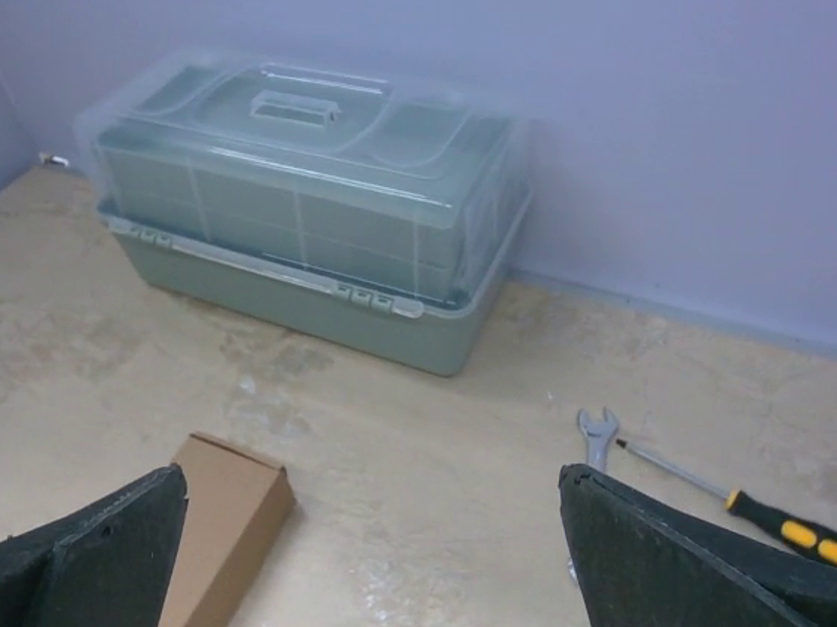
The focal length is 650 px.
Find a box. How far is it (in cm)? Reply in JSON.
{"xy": [345, 176], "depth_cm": 51.8}
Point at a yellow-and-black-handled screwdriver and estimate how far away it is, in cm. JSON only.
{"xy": [805, 537], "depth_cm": 48.7}
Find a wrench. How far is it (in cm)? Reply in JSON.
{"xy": [599, 430], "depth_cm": 58.6}
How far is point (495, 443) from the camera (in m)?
0.590
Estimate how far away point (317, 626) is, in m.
0.491
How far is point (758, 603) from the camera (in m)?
0.070
